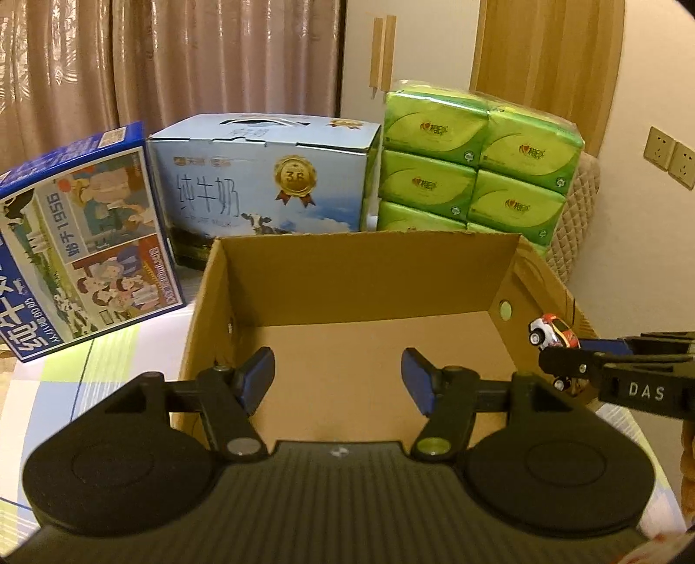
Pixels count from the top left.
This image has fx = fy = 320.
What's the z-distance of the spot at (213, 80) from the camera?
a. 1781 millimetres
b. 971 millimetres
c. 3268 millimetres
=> b
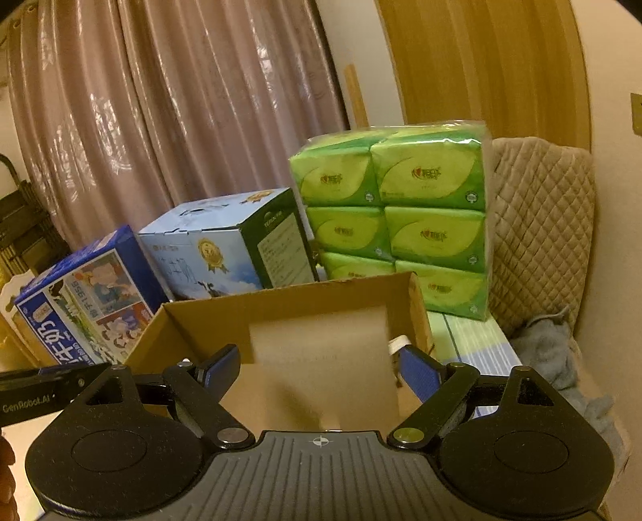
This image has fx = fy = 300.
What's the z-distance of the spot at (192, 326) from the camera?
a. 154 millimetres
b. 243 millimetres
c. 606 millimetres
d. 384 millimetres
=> d
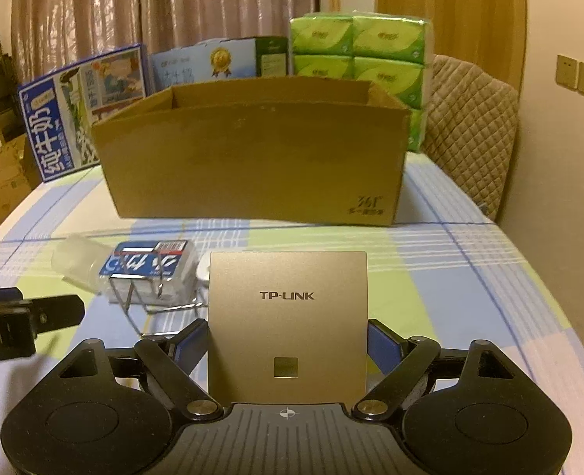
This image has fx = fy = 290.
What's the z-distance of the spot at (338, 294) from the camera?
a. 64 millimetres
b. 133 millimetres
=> b
